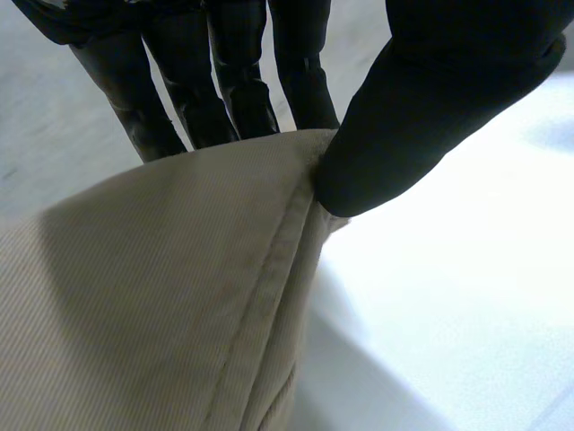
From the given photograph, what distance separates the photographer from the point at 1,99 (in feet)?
1.470

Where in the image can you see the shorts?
[179, 297]

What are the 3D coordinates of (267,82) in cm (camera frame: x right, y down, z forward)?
(-3.5, -23.8, 61.3)

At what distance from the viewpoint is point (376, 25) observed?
0.690m

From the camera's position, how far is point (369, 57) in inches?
27.55

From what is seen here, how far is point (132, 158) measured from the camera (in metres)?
0.537

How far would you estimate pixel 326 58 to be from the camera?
25.77 inches

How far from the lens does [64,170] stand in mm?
498

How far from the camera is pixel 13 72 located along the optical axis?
1.469 feet

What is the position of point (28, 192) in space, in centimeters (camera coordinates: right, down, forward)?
(-36.0, -3.6, 48.4)

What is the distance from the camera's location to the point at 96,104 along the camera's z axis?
0.498 metres
